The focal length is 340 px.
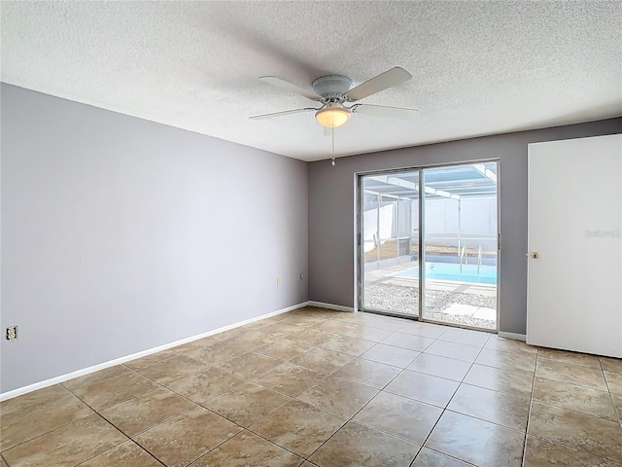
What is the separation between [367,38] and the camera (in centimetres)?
198

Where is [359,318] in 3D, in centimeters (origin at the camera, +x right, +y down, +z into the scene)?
(68, 120, 480)

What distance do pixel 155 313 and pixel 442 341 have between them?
10.3 ft

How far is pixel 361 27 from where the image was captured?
1.88 meters

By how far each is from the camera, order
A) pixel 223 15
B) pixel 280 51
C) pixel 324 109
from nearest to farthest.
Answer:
pixel 223 15 < pixel 280 51 < pixel 324 109

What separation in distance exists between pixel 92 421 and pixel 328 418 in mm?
1565

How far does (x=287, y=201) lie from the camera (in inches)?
205

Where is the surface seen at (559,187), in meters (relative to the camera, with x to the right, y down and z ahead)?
(2.55, -0.47, 3.50)

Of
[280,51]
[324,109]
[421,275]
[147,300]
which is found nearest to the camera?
[280,51]

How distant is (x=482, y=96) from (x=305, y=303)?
3.90 metres

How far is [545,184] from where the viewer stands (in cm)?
357

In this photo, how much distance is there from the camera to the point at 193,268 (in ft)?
12.9

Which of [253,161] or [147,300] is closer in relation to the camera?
[147,300]

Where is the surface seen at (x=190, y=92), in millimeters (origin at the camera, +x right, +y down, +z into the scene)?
(-972, -1137, 2766)

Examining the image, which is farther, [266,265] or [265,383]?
[266,265]

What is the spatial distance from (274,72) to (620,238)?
353 cm

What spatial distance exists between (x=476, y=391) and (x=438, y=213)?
8.26ft

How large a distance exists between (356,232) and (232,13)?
3.78m

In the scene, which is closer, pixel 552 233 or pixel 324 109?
pixel 324 109

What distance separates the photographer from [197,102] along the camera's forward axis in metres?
2.98

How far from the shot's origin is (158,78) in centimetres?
250

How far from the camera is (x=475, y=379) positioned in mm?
2855

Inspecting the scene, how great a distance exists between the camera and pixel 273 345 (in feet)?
12.2
